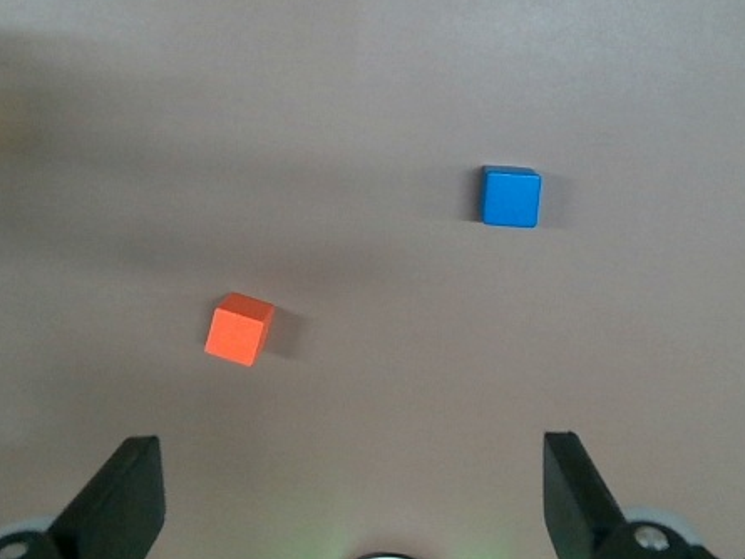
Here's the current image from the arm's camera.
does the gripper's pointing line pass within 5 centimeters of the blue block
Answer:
Nope.
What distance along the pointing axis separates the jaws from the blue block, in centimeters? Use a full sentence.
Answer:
Depth-wise, along the approach, the blue block lies in front of the fingers by 43.2 centimeters.
